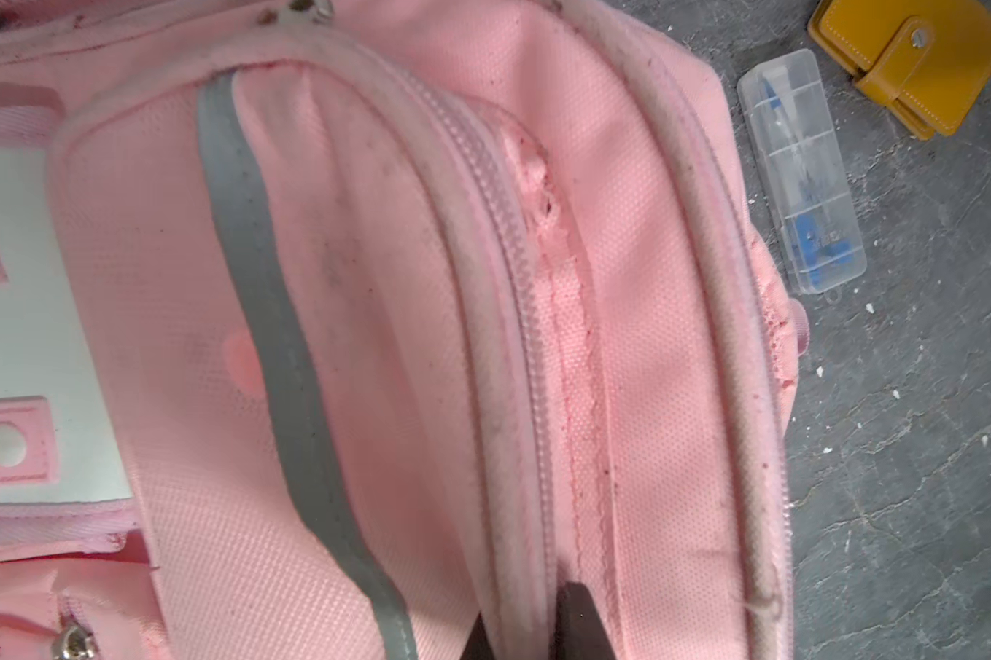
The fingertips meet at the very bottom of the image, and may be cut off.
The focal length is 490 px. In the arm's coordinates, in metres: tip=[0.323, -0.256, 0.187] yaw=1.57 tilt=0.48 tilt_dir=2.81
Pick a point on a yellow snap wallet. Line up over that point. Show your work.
Yellow snap wallet: pixel (903, 25)
Where the gripper would land: (530, 623)
Offset right in the image: about 0.245 m
Offset up in the image: about 0.218 m
Image right, in the arm's axes = (cos(yaw), sin(yaw)) = (cos(1.57), sin(1.57)) = (0.001, 1.000)
Image up, in the arm's axes = (-sin(yaw), cos(yaw)) = (-1.000, 0.001)
Move = offset right * image right + offset up * image up = 0.245 * (0.001, 1.000) + 0.218 * (-1.000, 0.001) = (-0.218, 0.245) m
Target = tip + move = (0.323, -0.256) + (-0.218, 0.245) = (0.105, -0.011) m
Distance to move = sqrt((-0.218)^2 + 0.245^2) = 0.328 m
Lined up before the move (within 0.02 m)? 0.328 >= 0.02, so no
